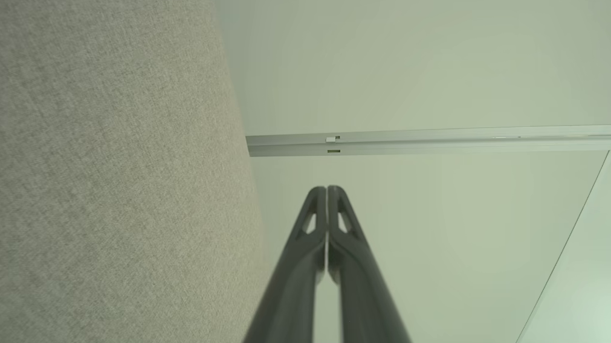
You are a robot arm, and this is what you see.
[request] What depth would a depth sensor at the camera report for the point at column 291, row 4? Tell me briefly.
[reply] 59.7 cm or so.
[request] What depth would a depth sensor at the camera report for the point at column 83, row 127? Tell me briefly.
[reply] 16.4 cm or so.
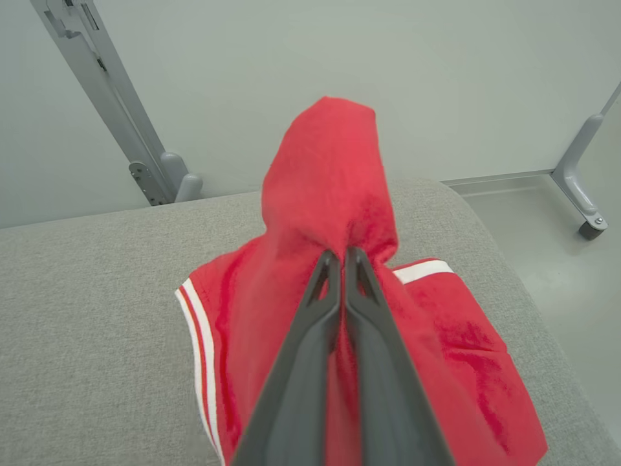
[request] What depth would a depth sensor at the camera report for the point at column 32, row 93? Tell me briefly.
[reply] 48.2 cm or so.
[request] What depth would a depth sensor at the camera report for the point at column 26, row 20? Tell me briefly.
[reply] 40.7 cm or so.
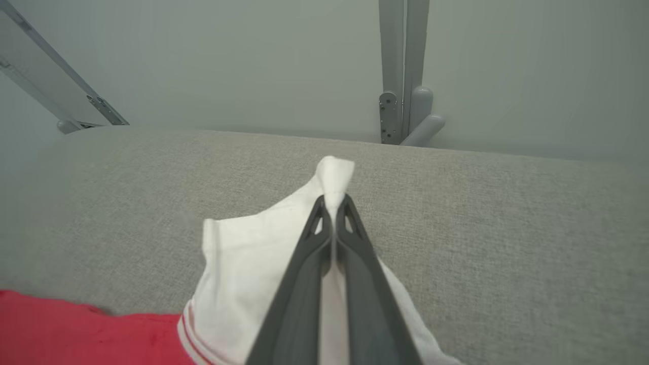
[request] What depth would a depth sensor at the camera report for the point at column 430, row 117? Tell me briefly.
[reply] 43.7 cm or so.
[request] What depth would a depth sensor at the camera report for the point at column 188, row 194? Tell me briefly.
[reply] 22.4 cm or so.
